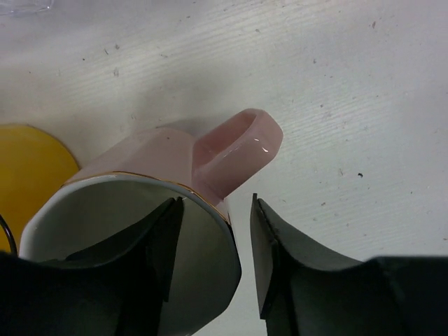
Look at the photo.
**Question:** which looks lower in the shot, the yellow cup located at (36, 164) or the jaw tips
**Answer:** The jaw tips.

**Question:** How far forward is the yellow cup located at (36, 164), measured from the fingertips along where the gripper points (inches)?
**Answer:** 1.1 inches.

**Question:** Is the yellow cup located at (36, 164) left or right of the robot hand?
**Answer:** Left.

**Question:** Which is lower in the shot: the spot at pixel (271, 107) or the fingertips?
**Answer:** The fingertips.

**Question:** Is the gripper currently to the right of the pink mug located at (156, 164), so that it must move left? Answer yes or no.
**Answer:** Yes.

